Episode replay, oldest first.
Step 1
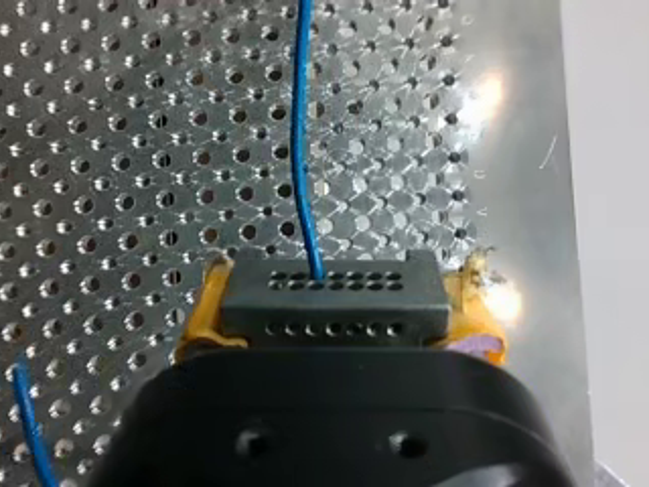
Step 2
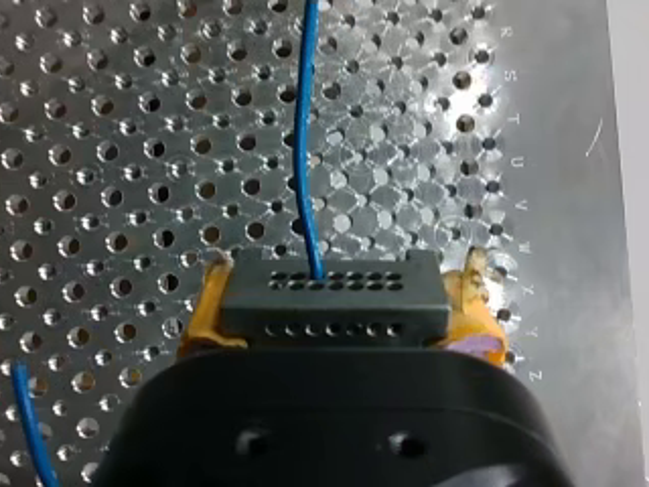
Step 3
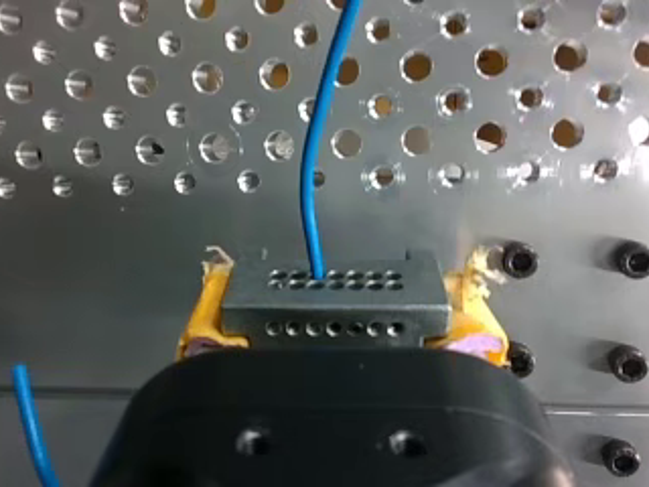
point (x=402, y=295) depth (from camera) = 4.6 inches
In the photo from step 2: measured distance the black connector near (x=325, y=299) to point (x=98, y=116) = 7.8 inches
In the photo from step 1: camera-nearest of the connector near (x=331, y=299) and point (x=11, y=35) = The connector near (x=331, y=299)
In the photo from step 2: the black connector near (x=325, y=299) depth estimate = 4.6 inches
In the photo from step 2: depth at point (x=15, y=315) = 10.6 inches
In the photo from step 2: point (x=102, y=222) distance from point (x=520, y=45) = 8.3 inches
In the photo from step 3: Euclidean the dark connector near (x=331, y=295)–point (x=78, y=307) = 4.7 inches
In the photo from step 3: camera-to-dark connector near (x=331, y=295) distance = 4.6 inches
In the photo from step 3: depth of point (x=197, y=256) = 7.5 inches
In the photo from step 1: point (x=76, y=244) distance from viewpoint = 12.4 inches
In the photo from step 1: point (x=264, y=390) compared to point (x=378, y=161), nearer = Point (x=264, y=390)
